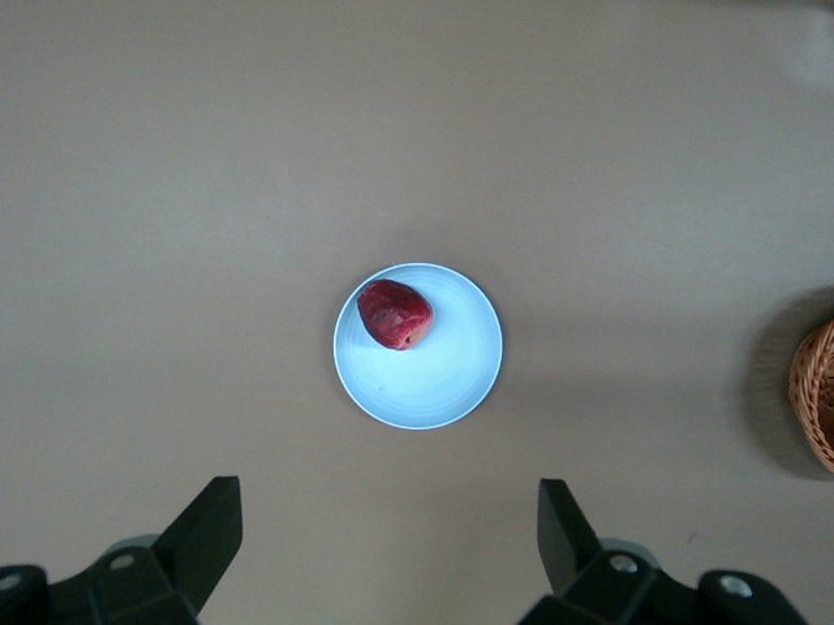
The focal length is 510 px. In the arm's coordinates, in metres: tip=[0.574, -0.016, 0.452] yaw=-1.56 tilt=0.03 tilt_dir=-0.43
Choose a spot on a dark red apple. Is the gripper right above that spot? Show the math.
Dark red apple: pixel (395, 313)
Spot straight below the gripper: (408, 349)
Error right in the image ~ -0.013 m
Error up in the image ~ 0.043 m
Image right, in the arm's axes = (cos(yaw), sin(yaw)) = (cos(-1.56), sin(-1.56)) = (0.011, -1.000)
Image up, in the arm's axes = (-sin(yaw), cos(yaw)) = (1.000, 0.011)
Move = error right * image right + error up * image up = -0.013 * (0.011, -1.000) + 0.043 * (1.000, 0.011) = (0.043, 0.013) m
Target = tip + move = (0.574, -0.016) + (0.043, 0.013) = (0.617, -0.003) m
Length of the move = sqrt(0.043**2 + 0.013**2) = 0.045 m
Lined up (within 0.02 m)? 0.045 >= 0.02, so no
